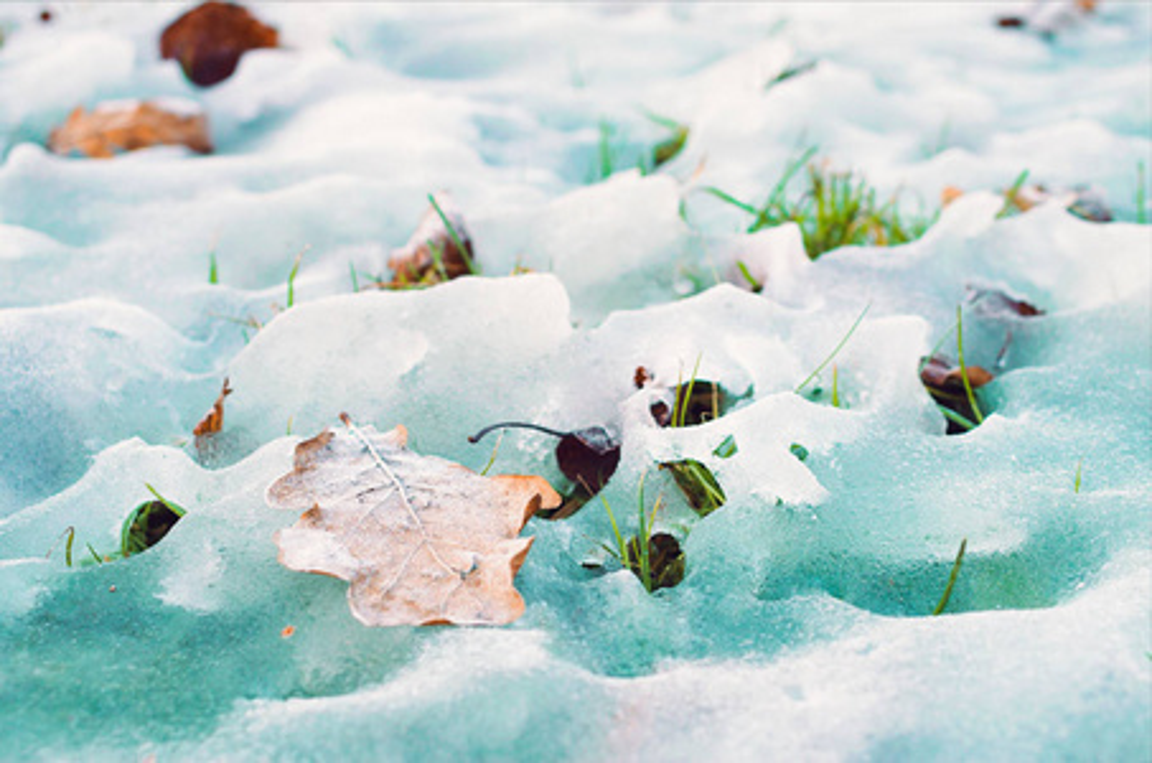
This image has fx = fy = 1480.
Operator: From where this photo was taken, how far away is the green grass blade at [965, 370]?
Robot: Roughly 48.1 centimeters from the viewpoint.
